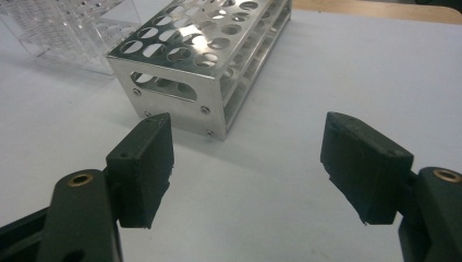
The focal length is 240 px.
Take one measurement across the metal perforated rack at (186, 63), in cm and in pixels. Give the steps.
Physical span ≈ 12.0 cm
Opposite edges: (147, 21), (254, 79)
Span in the image = sqrt((254 - 147)^2 + (79 - 21)^2) = 122 px
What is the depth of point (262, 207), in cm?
17.8
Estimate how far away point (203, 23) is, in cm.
21.4
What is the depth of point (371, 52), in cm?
28.7
